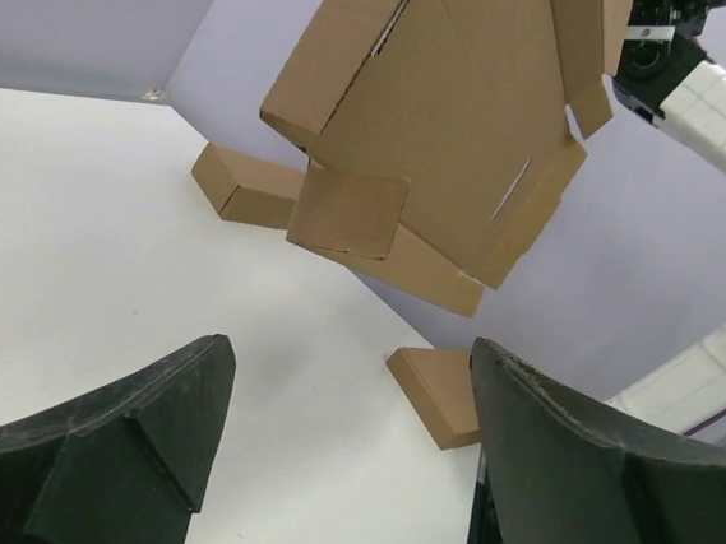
- Range to pixel (657, 107)? Answer in centimeters.
- It's 42.9 cm away.
- Find the depth of pixel (55, 213). Answer in centimeters.
- About 46.6 cm from the camera.
- Need depth of pixel (567, 97) from the camera. Answer in centimeters.
- The depth is 33.2 cm.
- Is the box near (456, 131) out past 62 cm from the camera?
- no
